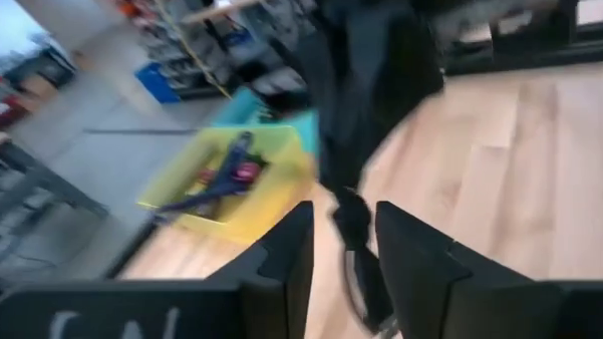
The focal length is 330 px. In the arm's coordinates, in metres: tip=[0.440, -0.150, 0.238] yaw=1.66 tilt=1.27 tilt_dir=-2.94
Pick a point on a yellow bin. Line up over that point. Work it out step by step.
Yellow bin: pixel (251, 215)
Where the gripper would land: (385, 304)
Gap right in the picture: about -0.173 m
Gap up in the picture: about 0.220 m
Picture right, in the arm's axes = (cos(yaw), sin(yaw)) = (cos(1.66), sin(1.66)) = (-0.089, 0.996)
Picture up, in the arm's axes = (-sin(yaw), cos(yaw)) = (-0.996, -0.089)
Move = gap right * picture right + gap up * picture up = -0.173 * (-0.089, 0.996) + 0.220 * (-0.996, -0.089) = (-0.204, -0.192) m
Goal = tip + move = (0.440, -0.150) + (-0.204, -0.192) = (0.236, -0.342) m
Distance to move = sqrt((-0.204)^2 + (-0.192)^2) = 0.280 m
Already lined up (within 0.02 m)? 0.280 >= 0.02, so no
